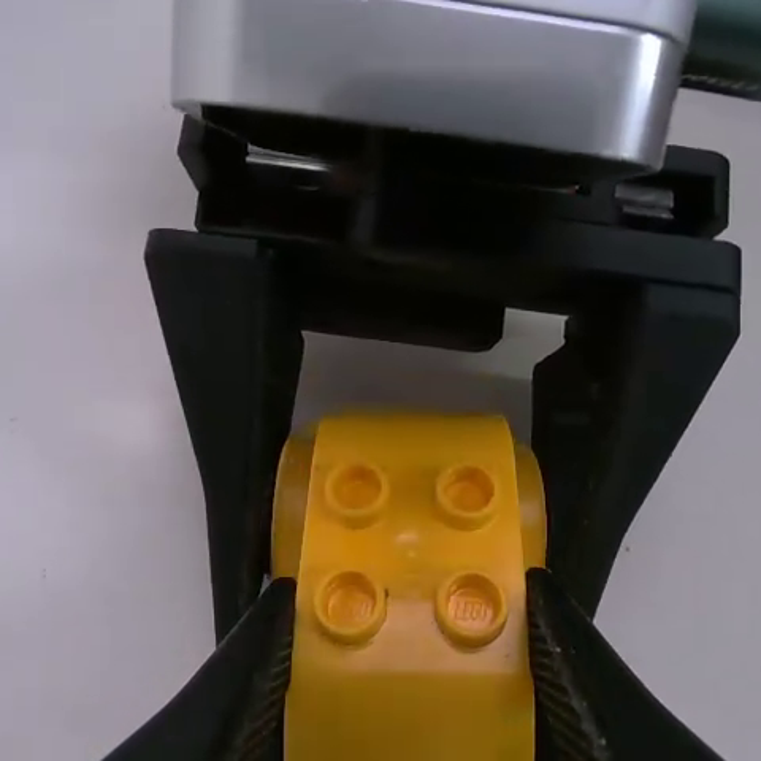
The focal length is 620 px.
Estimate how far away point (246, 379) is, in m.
0.108
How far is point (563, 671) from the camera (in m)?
0.066
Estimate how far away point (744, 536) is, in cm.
15.9
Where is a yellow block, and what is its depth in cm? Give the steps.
Position in the image: (409, 535)
Edge pixels: (298, 588), (523, 588)
Span in the image = 523 - 298 = 225 px
Actual span ~ 3.1 cm
Depth = focal length * actual span / span in the image = 620 * 3.1 / 225 = 8.5 cm
